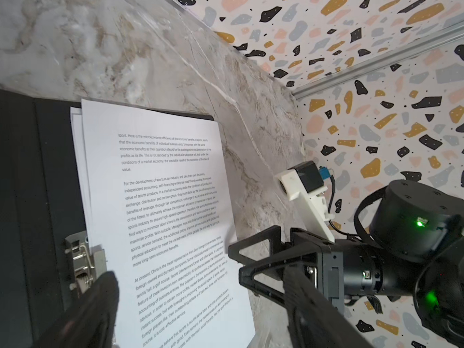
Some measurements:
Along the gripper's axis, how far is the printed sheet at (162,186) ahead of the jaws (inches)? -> about 6.0 in
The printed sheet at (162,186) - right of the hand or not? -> no
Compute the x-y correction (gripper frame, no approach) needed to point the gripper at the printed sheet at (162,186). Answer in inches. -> left 1.6 in, down 2.3 in
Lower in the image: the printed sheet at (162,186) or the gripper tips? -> the gripper tips
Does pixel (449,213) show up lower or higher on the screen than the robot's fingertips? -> higher
